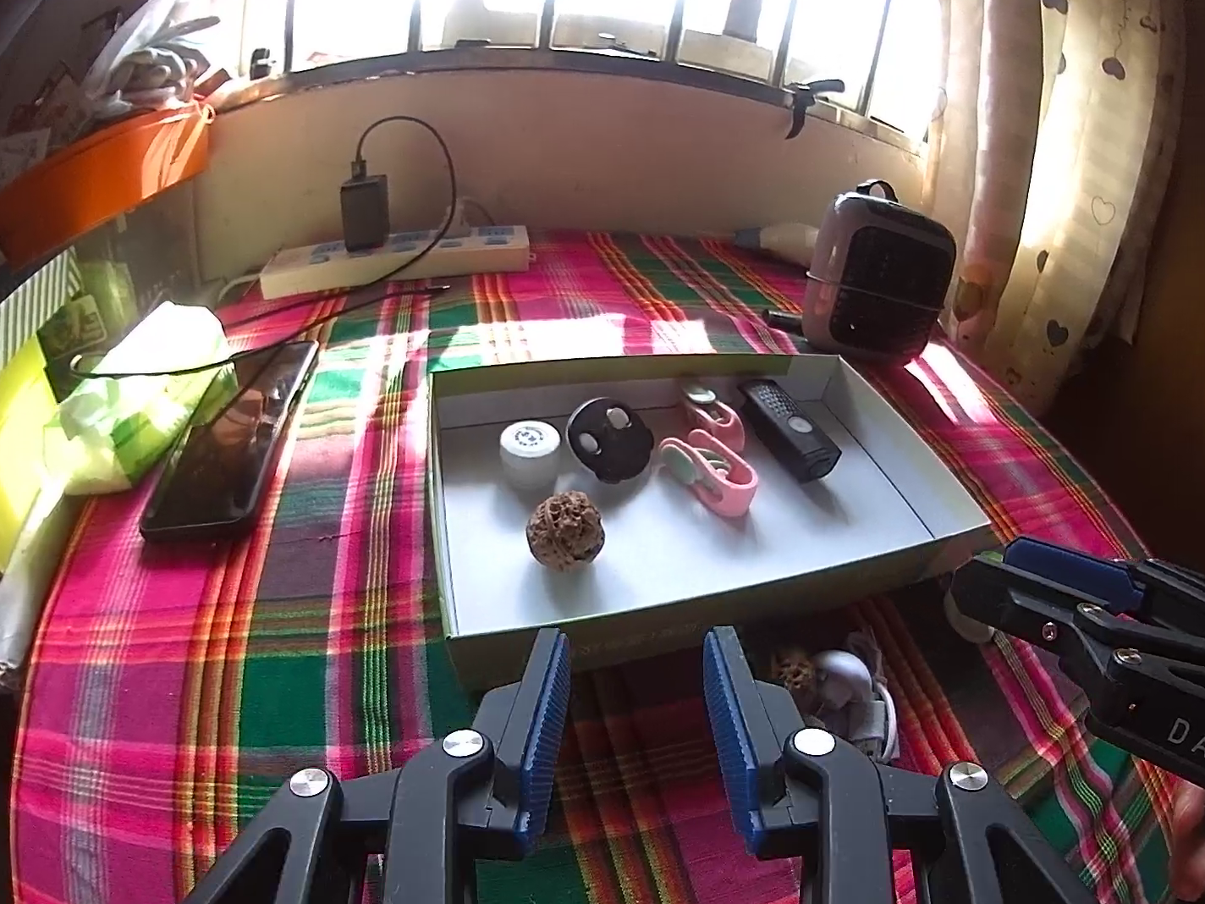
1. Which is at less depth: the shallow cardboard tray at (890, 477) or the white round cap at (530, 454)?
the white round cap
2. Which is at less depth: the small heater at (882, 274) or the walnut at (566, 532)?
the walnut
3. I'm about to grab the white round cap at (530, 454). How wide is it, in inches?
~1.1 in
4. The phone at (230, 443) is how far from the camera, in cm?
~22.5 cm
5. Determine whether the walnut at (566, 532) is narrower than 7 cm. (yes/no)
yes
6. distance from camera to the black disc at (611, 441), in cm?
~23.7 cm
